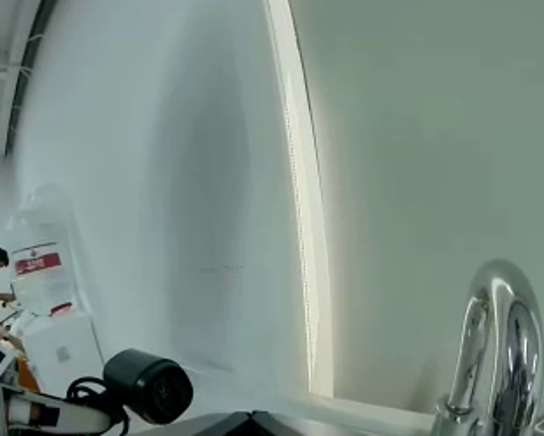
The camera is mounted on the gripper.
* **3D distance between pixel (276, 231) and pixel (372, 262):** 169 mm
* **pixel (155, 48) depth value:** 549 mm
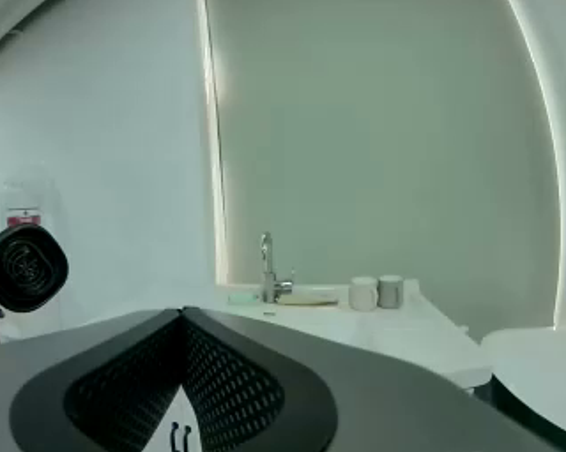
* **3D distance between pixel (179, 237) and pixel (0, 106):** 2037 mm
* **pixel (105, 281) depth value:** 1118 mm
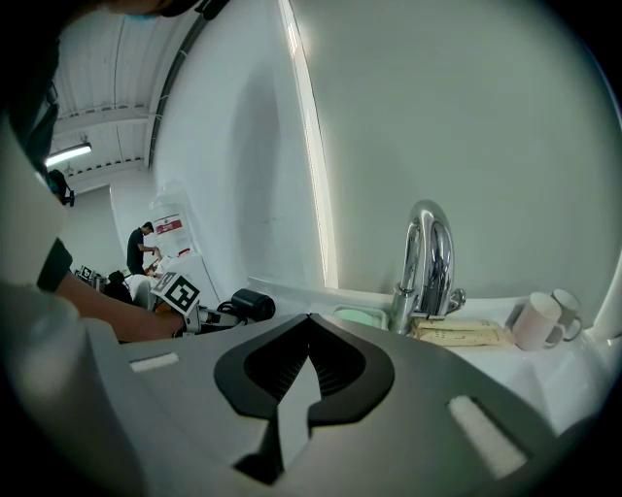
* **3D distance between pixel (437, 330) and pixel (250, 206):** 575 mm
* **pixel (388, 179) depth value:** 349 mm
